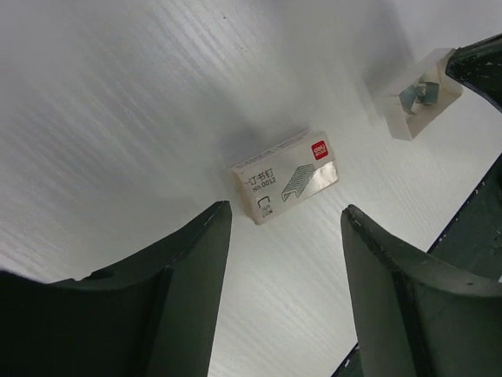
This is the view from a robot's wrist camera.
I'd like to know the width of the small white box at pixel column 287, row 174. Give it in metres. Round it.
0.03 m
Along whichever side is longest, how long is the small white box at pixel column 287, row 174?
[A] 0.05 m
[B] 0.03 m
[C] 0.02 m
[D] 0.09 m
A
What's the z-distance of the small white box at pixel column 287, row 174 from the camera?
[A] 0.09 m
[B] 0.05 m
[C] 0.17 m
C
